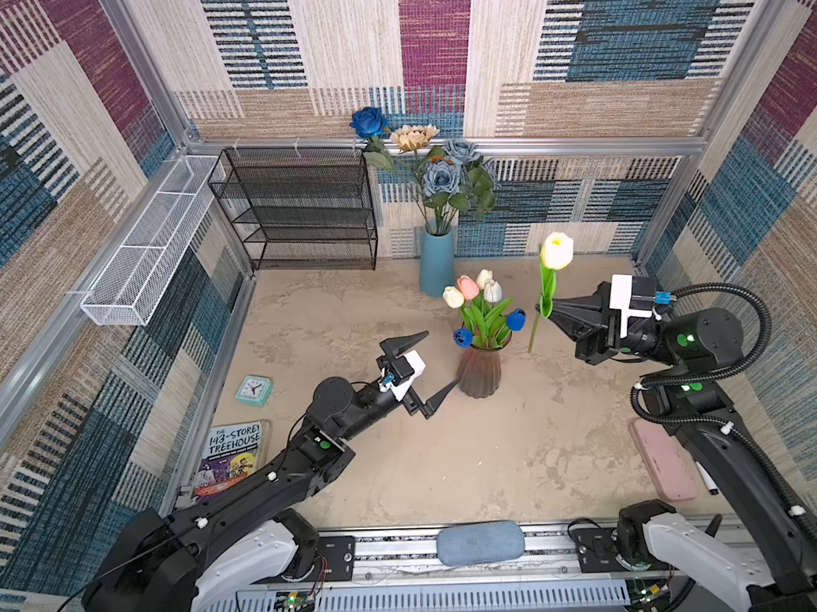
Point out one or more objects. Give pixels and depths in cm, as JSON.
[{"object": "red ribbed glass vase", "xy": [479, 372], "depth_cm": 98.6}, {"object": "blue tulip stem", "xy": [464, 338], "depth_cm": 71.5}, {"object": "black wire shelf rack", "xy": [292, 207], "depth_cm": 113.0}]
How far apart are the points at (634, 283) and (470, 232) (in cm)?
78.5
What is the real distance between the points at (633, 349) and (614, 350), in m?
0.051
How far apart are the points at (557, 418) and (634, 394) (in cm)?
41.3
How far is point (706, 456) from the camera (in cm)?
49.6
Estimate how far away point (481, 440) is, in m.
0.894
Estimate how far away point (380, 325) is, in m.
1.086
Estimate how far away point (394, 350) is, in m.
0.677
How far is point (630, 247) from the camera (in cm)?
127.7
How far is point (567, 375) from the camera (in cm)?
99.5
